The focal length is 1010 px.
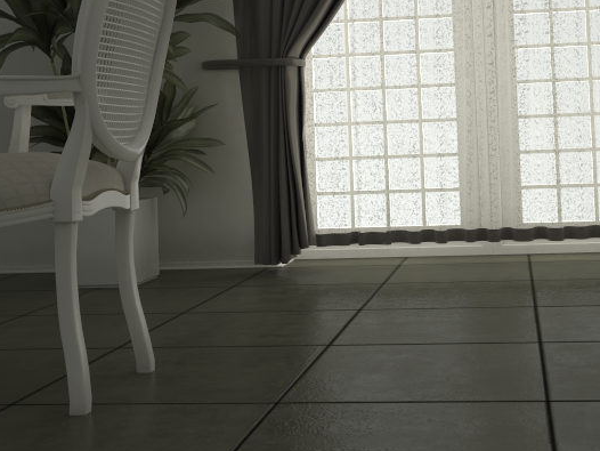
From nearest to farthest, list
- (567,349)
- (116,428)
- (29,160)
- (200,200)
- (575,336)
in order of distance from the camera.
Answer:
1. (116,428)
2. (29,160)
3. (567,349)
4. (575,336)
5. (200,200)

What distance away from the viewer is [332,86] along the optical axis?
15.1 ft

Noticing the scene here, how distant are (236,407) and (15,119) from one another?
3.46ft

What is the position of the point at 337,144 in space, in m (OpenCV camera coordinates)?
(0.17, -0.37, 4.63)

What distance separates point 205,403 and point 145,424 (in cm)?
18

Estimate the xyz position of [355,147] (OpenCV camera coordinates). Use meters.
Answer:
(0.26, -0.36, 4.67)

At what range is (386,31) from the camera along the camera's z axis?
14.9 ft

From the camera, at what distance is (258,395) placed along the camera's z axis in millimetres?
2363

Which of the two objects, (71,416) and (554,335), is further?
(554,335)

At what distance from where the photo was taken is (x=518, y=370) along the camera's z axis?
2.46m

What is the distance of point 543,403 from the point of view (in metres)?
2.15

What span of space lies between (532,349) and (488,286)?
3.87ft

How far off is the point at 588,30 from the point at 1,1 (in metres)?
2.83

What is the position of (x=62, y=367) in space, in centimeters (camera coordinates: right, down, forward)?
(-62, 37, 280)

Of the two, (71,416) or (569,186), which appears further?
(569,186)

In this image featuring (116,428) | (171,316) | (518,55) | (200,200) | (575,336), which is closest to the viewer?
(116,428)

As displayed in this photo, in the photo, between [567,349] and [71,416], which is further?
[567,349]

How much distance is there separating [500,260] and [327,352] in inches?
78.5

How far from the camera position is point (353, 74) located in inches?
180

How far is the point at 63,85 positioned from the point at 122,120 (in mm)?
263

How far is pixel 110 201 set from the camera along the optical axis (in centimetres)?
246

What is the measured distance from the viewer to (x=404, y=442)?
1939 millimetres

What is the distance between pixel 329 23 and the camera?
4.42m
